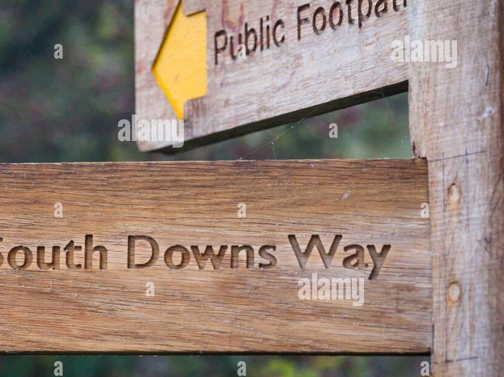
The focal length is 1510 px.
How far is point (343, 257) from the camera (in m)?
1.03
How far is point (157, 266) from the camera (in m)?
1.05
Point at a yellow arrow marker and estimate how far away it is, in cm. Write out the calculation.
Pixel: (182, 58)
Endpoints: (178, 116), (179, 0)
Size in the image = sqrt((179 - 178)^2 + (116 - 0)^2) = 116 px
Real size ≈ 10.3 cm
Depth = focal length * real size / size in the image = 1510 * 10.3 / 116 = 134.1 cm
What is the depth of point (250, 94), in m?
1.26
